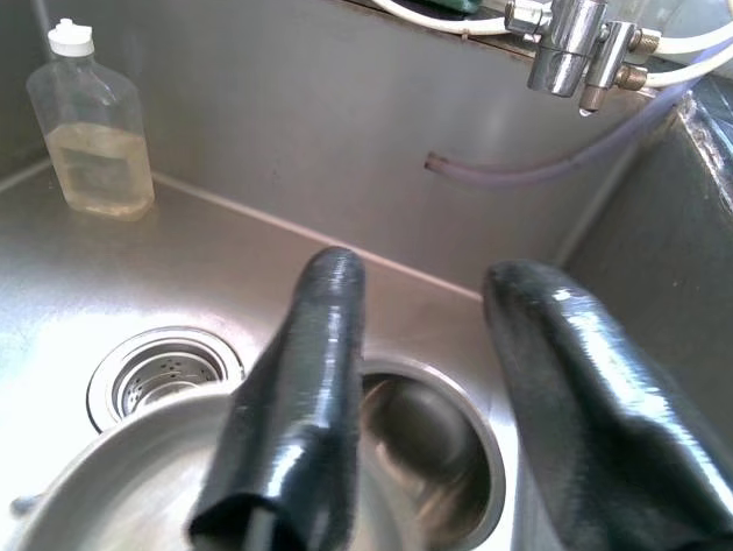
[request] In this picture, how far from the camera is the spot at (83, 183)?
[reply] 0.422 meters
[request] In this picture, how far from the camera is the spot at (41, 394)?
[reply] 0.322 meters
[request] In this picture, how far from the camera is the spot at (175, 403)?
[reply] 0.192 meters
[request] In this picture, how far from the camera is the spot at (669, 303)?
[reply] 0.217 meters
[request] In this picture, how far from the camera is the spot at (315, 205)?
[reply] 0.445 meters
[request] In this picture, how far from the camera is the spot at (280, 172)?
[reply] 0.436 meters
